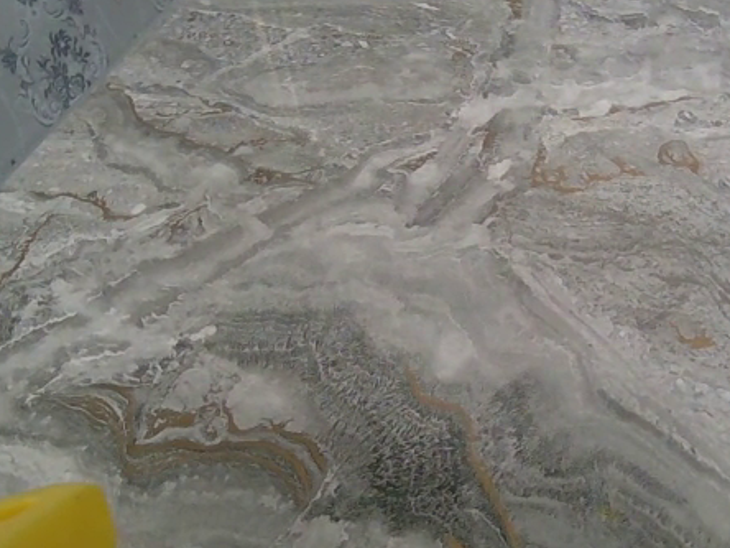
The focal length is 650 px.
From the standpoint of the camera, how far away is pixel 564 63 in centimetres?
25.2

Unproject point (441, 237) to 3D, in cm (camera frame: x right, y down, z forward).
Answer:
(2.4, -1.1, 20.3)

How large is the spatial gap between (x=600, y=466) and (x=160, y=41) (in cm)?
25.9

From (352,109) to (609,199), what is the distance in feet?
0.340

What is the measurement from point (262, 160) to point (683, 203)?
145 millimetres

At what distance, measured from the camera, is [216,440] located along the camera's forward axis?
0.170m

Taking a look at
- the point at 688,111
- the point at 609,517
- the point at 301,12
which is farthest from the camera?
the point at 301,12

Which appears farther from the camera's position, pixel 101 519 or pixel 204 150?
pixel 204 150

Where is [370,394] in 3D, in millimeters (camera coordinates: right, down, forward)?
(2, 32, 172)

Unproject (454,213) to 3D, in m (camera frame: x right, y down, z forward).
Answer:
(0.029, -0.020, 0.209)

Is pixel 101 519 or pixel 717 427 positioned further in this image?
pixel 717 427

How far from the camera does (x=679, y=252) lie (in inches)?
7.32

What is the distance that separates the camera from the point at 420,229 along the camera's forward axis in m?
0.206

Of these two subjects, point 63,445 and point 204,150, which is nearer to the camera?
point 63,445

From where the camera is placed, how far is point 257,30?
0.297 meters

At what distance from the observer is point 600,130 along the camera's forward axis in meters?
0.224

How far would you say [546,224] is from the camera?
0.200 metres

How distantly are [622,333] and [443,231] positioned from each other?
6.4cm

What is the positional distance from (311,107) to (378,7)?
76mm

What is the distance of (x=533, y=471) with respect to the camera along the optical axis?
152mm

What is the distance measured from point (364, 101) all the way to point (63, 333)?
5.30 inches

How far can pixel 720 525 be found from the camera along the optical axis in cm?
13.7

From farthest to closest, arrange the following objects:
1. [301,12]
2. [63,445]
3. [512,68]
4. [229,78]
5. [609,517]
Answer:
[301,12] → [229,78] → [512,68] → [63,445] → [609,517]
